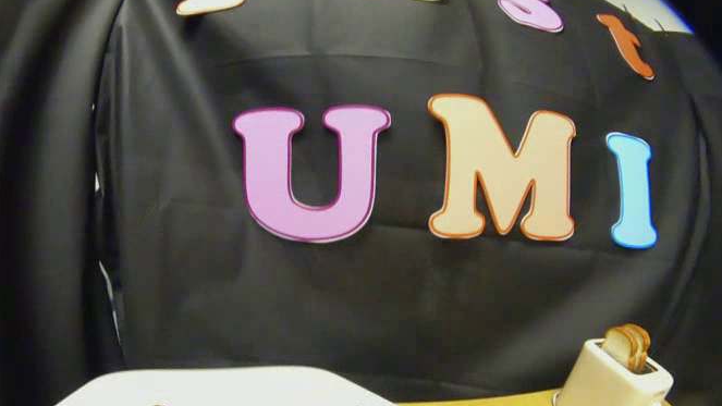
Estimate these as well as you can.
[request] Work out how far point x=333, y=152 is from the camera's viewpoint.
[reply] 25.4 inches.
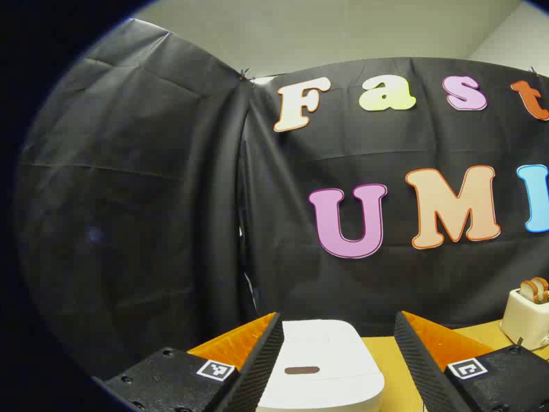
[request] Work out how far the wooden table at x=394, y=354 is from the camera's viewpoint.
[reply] 17.0 inches.
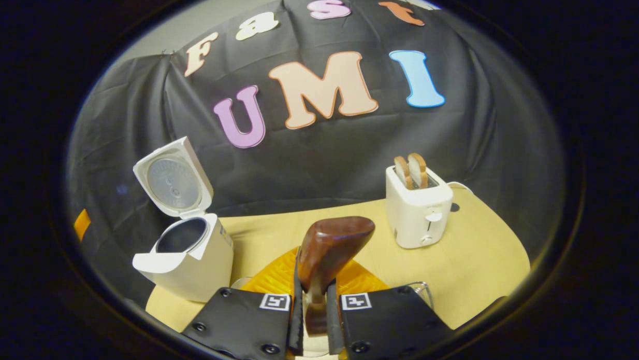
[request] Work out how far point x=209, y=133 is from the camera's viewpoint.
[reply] 25.7 inches.
